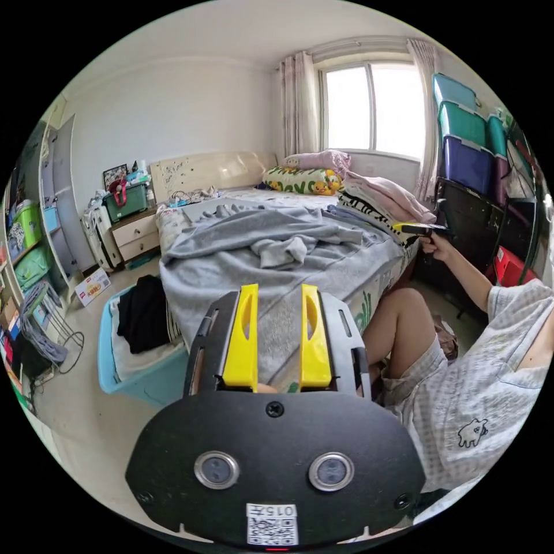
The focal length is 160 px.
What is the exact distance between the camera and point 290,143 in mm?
3048

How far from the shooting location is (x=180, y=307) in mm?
416

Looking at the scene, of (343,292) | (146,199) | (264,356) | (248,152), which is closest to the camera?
(264,356)

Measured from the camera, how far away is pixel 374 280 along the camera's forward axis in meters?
0.522

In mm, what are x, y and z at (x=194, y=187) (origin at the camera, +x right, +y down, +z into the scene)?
(-1843, -2064, 2919)

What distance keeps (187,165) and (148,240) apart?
1.879 meters

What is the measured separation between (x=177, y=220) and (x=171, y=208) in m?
1.193

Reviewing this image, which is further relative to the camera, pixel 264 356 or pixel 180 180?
pixel 180 180

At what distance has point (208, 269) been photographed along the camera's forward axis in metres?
0.543

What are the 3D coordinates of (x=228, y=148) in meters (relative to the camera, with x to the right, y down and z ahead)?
(-1.202, -3.216, 2.989)

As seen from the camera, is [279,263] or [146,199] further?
[146,199]

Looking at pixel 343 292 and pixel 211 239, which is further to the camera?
pixel 211 239

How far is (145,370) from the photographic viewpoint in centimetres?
52.5

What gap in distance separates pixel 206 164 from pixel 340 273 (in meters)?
4.027

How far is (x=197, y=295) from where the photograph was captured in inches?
17.55

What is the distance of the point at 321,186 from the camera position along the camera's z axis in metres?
2.326

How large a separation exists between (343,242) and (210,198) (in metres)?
2.775

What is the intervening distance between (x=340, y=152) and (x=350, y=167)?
0.398 m

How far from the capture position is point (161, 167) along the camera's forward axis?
232.3cm

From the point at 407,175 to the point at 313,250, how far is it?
2.916 metres

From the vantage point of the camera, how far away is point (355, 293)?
0.439 meters

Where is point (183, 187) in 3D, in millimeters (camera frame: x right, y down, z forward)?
(-2040, -2022, 2778)

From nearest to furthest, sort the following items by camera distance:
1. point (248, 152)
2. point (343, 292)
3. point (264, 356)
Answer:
1. point (264, 356)
2. point (343, 292)
3. point (248, 152)
